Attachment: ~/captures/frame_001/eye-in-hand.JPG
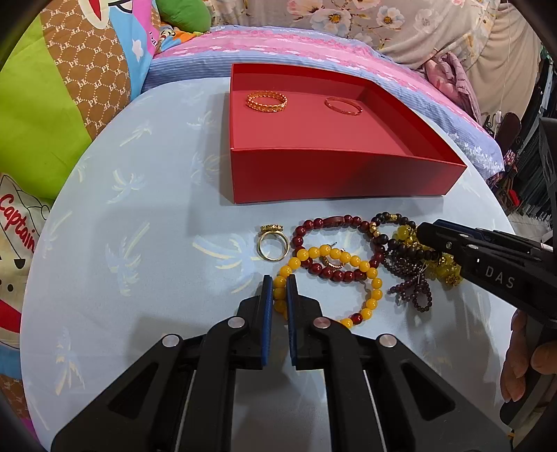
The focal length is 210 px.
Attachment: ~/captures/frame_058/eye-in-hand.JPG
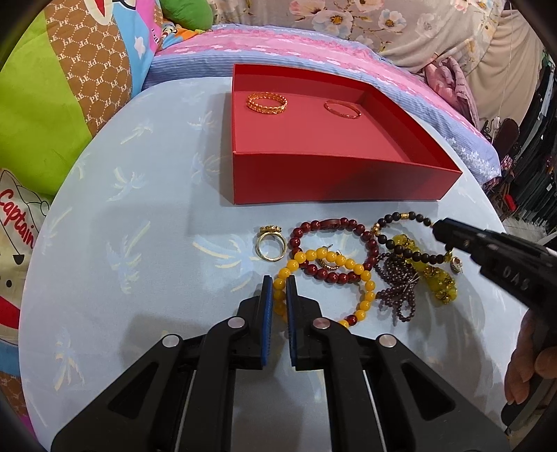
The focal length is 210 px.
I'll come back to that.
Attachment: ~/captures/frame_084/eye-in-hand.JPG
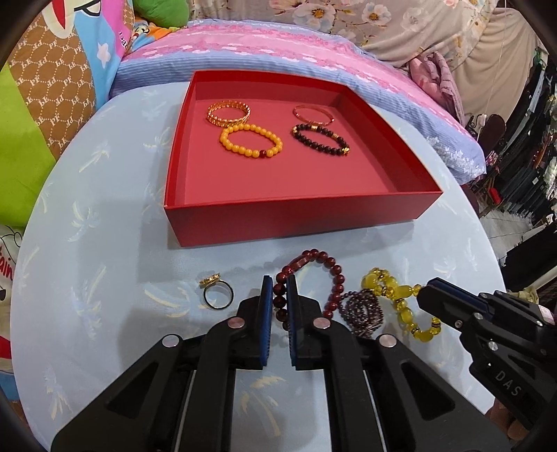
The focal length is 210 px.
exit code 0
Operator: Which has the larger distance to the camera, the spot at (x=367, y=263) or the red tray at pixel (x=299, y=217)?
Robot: the spot at (x=367, y=263)
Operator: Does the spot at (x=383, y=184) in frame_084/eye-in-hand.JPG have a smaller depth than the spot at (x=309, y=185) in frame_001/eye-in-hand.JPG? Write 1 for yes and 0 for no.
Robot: 0
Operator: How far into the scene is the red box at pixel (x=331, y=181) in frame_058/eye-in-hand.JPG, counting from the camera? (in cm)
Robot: ~15.4 centimeters
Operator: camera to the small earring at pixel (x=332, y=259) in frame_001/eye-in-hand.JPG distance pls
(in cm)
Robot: ~13.8 centimeters
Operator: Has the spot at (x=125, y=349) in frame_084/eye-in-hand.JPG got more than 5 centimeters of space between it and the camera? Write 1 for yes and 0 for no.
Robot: 1
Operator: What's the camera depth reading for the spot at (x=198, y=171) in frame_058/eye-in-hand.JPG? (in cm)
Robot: ~17.8 centimeters
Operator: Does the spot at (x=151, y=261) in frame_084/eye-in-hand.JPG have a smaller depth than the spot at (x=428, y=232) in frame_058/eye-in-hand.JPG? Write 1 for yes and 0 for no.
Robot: 1
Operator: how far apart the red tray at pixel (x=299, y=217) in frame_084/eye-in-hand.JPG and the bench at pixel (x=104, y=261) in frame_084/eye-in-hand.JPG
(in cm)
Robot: ~15.4 centimeters
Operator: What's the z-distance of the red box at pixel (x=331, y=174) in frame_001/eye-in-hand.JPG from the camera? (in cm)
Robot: ~14.5 centimeters
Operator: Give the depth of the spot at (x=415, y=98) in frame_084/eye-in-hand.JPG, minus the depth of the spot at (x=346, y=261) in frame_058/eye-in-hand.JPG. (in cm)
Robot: 38.6 centimeters
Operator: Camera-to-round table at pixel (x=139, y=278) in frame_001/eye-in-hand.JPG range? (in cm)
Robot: ~11.6 centimeters
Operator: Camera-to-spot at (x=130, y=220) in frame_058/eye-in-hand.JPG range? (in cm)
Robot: ~14.0 centimeters
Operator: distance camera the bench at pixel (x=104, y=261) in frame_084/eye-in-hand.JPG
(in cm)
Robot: ~12.4 centimeters
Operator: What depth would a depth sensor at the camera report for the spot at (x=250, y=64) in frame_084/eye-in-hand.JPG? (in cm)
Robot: ~33.4 centimeters
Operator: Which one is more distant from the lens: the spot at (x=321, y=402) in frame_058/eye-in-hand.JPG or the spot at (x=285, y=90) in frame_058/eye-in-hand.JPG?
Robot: the spot at (x=285, y=90) in frame_058/eye-in-hand.JPG
